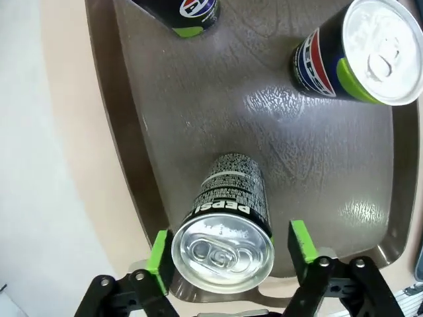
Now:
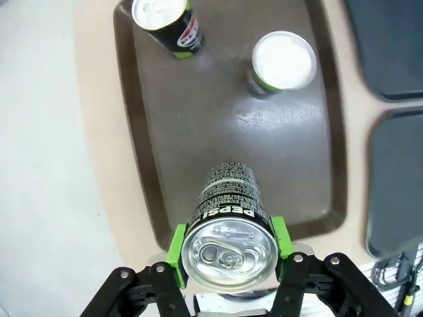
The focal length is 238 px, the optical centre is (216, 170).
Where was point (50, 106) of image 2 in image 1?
[21, 117]
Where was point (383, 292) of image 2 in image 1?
[411, 296]
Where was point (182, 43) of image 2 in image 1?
[188, 12]
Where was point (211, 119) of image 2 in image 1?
[238, 128]
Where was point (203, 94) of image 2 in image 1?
[224, 90]
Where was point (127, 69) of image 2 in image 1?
[108, 60]
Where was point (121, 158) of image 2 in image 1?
[113, 184]
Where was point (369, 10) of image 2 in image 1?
out of view
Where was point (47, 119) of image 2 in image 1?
[19, 133]
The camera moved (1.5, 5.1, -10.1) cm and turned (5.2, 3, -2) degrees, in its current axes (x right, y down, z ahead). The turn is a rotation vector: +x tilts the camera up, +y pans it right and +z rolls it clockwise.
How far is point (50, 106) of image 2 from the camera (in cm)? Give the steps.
In image 1: (21, 117)
Lens distortion: too large to triangulate
Estimated depth ≈ 32.6 cm
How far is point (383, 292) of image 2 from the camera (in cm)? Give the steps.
In image 1: (411, 296)
Lens distortion: too large to triangulate
Estimated depth ≈ 56.1 cm
